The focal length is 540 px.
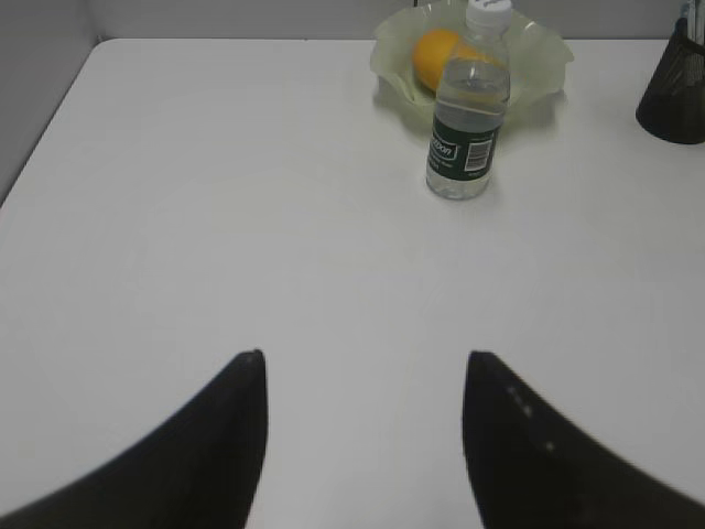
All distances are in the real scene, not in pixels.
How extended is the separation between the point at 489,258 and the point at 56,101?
0.481 m

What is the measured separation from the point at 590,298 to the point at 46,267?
434mm

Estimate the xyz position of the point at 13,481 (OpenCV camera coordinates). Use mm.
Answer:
(-206, 143, 331)

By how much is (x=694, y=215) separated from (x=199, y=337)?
43.8 centimetres

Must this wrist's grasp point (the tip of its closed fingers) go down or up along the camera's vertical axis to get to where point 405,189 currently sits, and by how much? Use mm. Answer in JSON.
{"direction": "up", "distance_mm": 89}

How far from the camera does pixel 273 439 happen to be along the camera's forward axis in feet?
1.146

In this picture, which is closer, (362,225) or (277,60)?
(362,225)

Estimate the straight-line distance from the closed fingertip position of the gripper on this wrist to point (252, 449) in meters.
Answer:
0.026

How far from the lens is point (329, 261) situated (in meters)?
0.448

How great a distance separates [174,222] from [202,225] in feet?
0.082

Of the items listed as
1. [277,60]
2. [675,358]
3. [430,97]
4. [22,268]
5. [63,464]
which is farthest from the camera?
[277,60]

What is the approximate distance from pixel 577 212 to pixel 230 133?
34.7 centimetres

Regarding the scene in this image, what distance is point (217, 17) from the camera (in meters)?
0.671

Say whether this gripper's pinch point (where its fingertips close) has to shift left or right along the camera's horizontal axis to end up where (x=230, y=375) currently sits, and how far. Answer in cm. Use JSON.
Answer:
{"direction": "left", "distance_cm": 2.6}

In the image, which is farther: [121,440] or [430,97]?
[430,97]

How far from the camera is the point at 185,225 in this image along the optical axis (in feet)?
1.554

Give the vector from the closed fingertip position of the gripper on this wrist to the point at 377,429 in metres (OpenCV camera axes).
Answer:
(0.013, 0.084, 0.234)

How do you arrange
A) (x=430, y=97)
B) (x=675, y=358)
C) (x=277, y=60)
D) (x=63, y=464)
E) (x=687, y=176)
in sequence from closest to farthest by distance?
1. (x=63, y=464)
2. (x=675, y=358)
3. (x=687, y=176)
4. (x=430, y=97)
5. (x=277, y=60)

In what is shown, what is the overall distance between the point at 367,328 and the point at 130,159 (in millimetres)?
300

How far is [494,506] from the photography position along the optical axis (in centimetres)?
9.9

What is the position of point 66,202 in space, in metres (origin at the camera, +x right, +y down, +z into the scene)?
(-0.257, -0.039, 0.491)

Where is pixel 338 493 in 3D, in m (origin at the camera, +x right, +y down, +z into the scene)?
(-0.008, 0.149, 0.328)

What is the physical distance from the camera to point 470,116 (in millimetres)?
434

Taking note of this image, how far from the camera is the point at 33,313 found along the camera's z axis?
411 mm

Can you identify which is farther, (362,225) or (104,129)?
(104,129)

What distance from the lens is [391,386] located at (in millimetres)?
374

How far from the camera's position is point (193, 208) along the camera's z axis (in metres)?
0.487
